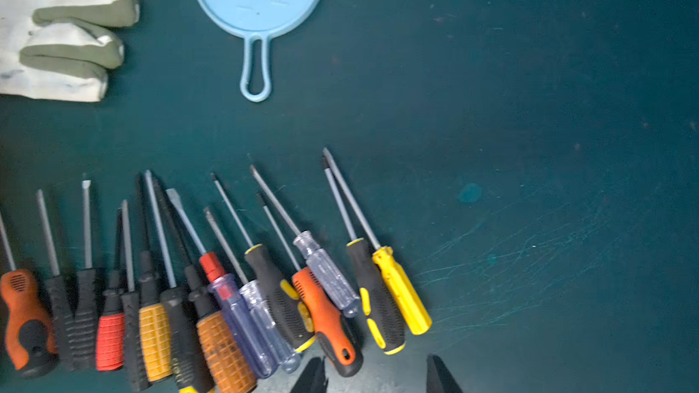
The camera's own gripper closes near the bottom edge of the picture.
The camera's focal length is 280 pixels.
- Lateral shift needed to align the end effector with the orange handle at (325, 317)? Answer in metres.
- left 0.033 metres
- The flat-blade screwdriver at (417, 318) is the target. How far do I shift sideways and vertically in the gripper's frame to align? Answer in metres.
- right 0.038 metres and down 0.067 metres
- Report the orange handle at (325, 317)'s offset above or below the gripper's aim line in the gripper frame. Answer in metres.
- down 0.066 metres
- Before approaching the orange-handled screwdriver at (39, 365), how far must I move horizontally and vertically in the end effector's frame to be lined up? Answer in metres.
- left 0.264 metres and down 0.106 metres
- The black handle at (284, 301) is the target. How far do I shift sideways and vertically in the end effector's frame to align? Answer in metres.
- left 0.064 metres and down 0.055 metres
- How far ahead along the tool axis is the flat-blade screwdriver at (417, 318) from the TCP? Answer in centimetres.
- 10.1 centimetres
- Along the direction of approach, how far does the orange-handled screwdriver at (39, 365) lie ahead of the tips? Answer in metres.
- 0.090 metres
